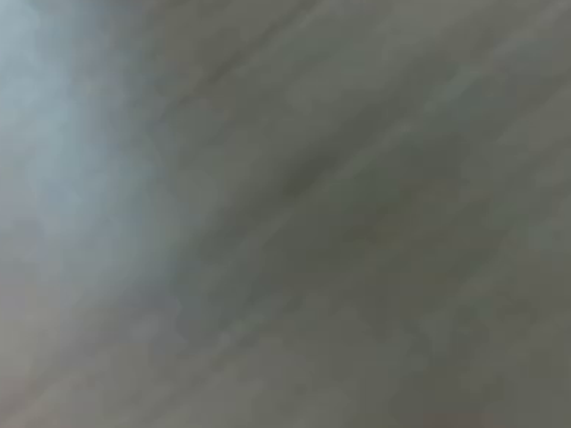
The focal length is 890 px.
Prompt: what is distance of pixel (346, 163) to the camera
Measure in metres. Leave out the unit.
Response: 0.238

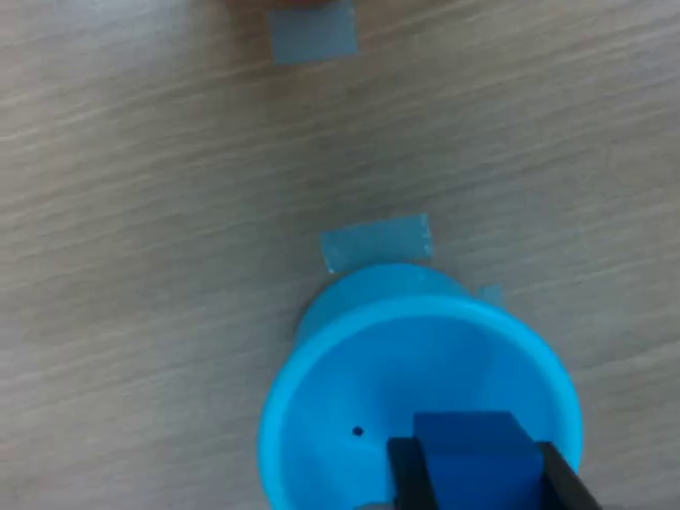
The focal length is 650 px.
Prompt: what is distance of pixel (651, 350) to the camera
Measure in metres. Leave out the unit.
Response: 0.276

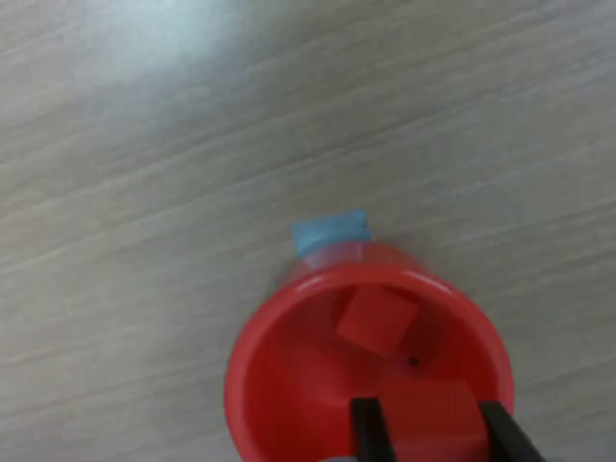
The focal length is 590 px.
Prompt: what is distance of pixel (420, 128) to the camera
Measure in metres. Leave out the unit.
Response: 0.248

